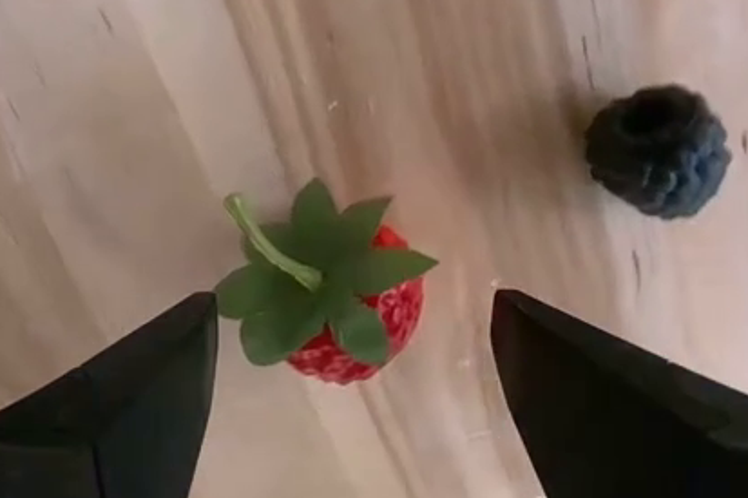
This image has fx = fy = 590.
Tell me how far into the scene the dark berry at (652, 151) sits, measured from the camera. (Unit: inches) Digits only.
4.1
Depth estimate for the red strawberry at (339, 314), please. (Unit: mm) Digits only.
114
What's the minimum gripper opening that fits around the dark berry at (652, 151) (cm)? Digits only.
2.4
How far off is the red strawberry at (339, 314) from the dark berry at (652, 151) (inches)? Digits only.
2.5
